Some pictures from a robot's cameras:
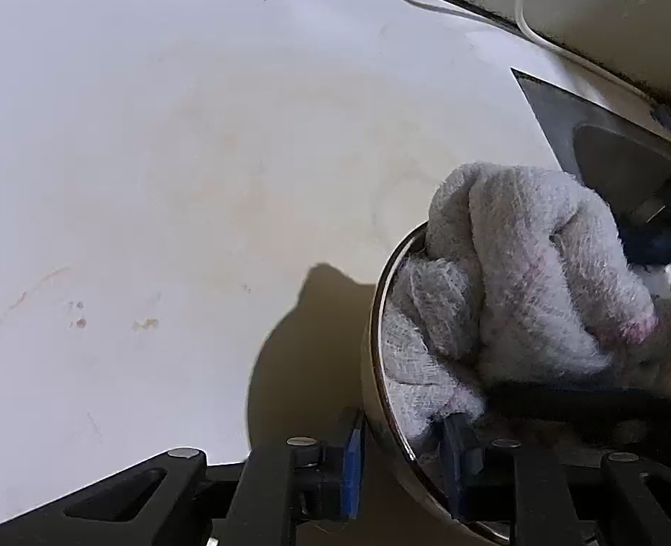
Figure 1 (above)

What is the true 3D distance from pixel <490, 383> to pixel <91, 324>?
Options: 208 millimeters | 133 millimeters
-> 133 millimeters
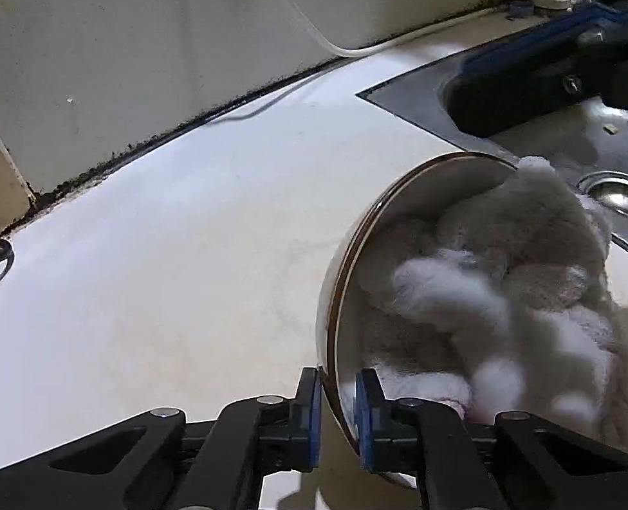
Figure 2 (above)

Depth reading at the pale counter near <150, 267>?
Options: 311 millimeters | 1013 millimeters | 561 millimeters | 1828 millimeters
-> 311 millimeters
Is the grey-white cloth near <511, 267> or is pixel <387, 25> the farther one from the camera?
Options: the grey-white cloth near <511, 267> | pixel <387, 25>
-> pixel <387, 25>
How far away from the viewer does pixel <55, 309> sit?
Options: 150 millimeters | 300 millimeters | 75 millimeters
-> 300 millimeters
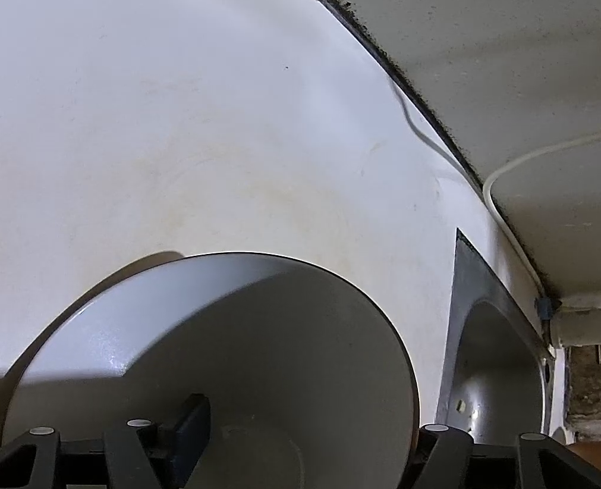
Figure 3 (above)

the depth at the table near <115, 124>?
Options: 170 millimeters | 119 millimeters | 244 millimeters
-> 170 millimeters
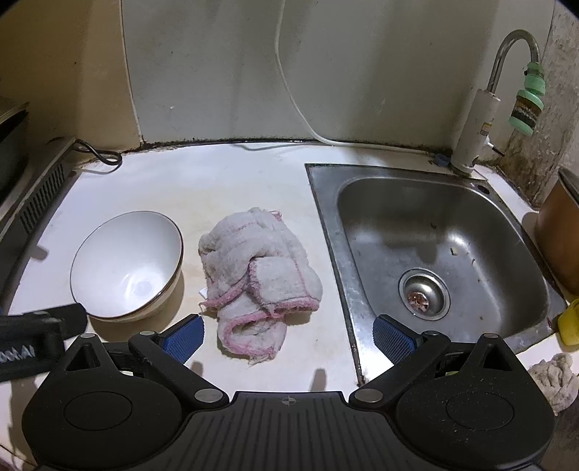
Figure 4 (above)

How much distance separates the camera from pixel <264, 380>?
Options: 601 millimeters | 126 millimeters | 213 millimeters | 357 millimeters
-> 213 millimeters
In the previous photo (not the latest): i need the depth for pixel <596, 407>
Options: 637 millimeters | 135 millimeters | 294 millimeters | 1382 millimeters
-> 637 millimeters
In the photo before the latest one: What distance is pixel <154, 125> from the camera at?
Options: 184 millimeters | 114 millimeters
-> 184 millimeters
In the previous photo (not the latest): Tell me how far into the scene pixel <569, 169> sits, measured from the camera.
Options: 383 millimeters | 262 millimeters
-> 383 millimeters
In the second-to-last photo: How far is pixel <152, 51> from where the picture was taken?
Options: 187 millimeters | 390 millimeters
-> 187 millimeters
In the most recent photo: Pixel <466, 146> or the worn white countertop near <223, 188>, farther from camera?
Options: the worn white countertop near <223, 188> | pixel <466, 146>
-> pixel <466, 146>
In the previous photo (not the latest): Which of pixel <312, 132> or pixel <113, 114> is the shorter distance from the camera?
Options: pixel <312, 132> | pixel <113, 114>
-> pixel <113, 114>
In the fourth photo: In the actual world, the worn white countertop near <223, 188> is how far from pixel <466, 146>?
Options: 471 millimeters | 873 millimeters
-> 471 millimeters
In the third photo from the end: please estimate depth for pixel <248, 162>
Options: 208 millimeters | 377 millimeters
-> 377 millimeters
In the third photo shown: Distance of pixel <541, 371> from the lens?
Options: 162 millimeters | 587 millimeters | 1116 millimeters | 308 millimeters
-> 587 millimeters
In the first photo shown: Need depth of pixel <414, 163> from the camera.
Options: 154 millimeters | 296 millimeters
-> 296 millimeters
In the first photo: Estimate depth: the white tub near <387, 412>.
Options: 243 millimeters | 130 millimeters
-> 130 millimeters
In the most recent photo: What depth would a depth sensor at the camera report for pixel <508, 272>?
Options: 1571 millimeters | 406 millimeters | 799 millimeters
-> 406 millimeters
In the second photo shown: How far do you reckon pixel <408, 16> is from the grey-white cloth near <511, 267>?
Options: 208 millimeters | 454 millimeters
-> 454 millimeters
